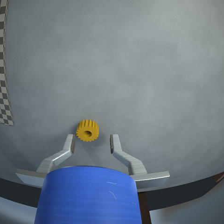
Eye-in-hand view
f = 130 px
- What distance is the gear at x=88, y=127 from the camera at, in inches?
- Roughly 5.6 inches from the viewpoint.
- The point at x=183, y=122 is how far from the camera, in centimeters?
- 16.7 centimeters.
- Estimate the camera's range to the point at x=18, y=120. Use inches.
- 5.7 inches or so.
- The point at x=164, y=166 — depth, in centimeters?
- I'd estimate 22.8 centimeters.
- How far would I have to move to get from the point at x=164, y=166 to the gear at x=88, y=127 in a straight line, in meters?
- That's roughly 0.177 meters.
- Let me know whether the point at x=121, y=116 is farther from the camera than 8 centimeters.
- Yes
